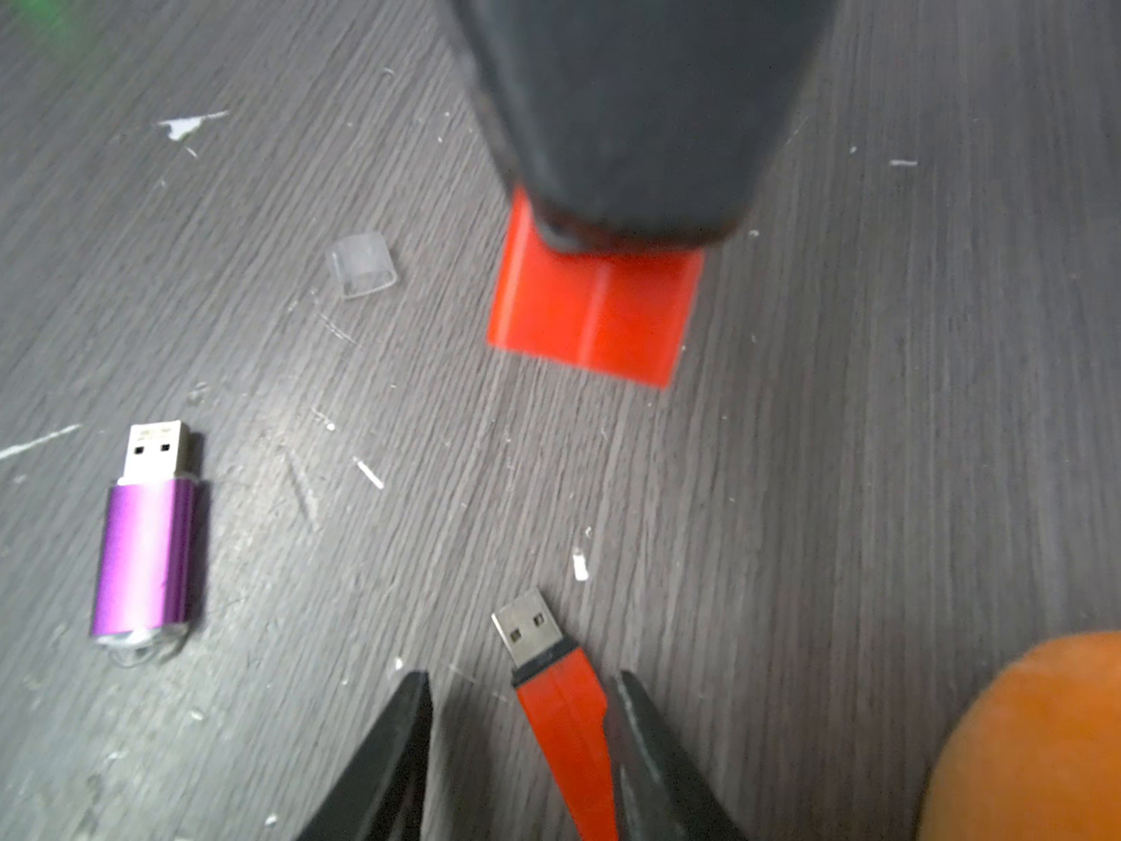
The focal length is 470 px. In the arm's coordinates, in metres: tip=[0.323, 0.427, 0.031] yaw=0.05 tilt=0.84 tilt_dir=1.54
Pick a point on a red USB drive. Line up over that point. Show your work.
Red USB drive: pixel (565, 713)
Going straight down, the gripper lands at: (529, 690)
Gap right in the image ≈ 0.007 m
Gap up in the image ≈ -0.003 m
Image right, in the arm's axes = (cos(yaw), sin(yaw)) = (cos(0.05), sin(0.05)) = (0.999, 0.050)
Image up, in the arm's axes = (-sin(yaw), cos(yaw)) = (-0.050, 0.999)
Move = gap right * image right + gap up * image up = 0.007 * (0.999, 0.050) + (-0.003) * (-0.050, 0.999) = (0.007, -0.003) m
Goal = tip + move = (0.323, 0.427) + (0.007, -0.003) = (0.330, 0.424) m
Distance to move = sqrt(0.007^2 + (-0.003)^2) = 0.008 m
Lined up already (within 0.02 m)? 0.008 < 0.02, so yes
